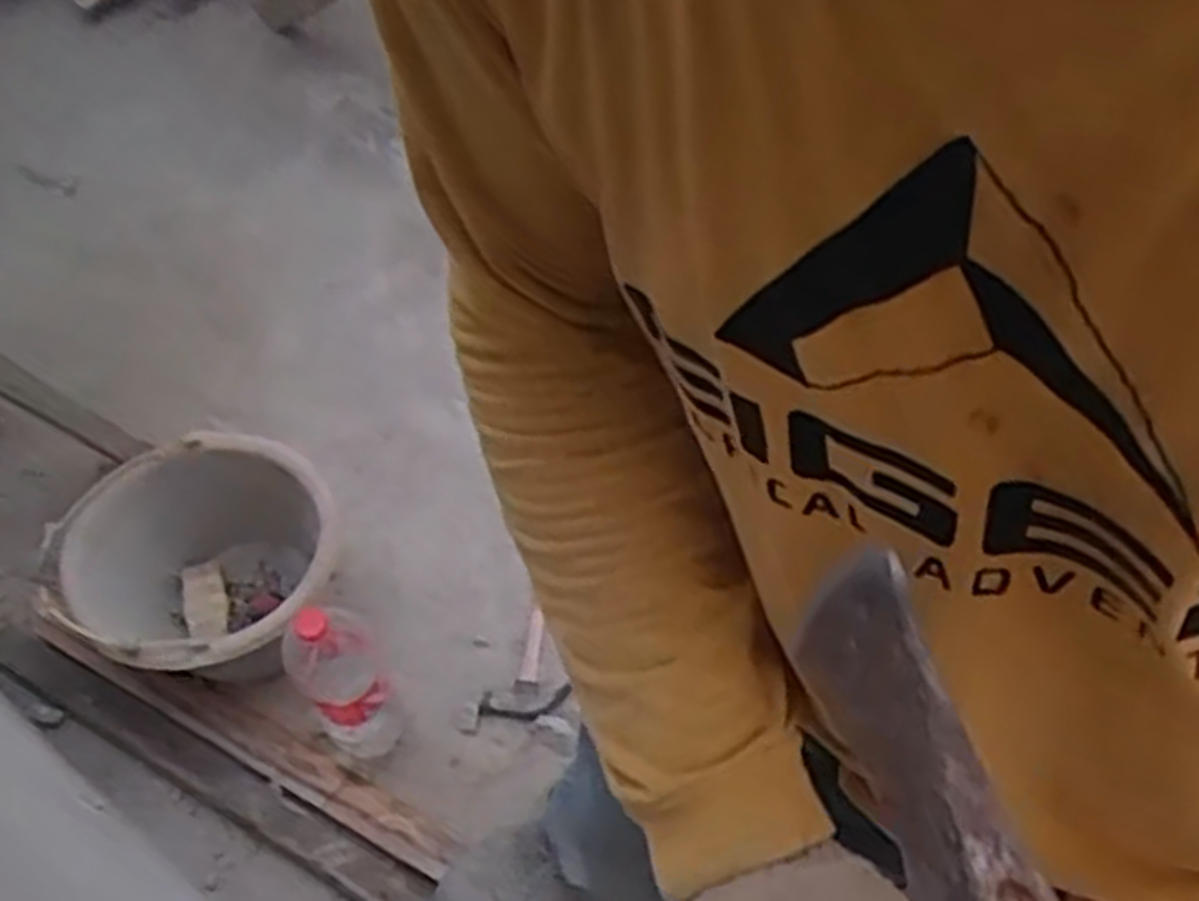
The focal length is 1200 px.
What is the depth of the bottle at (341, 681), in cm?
128.0
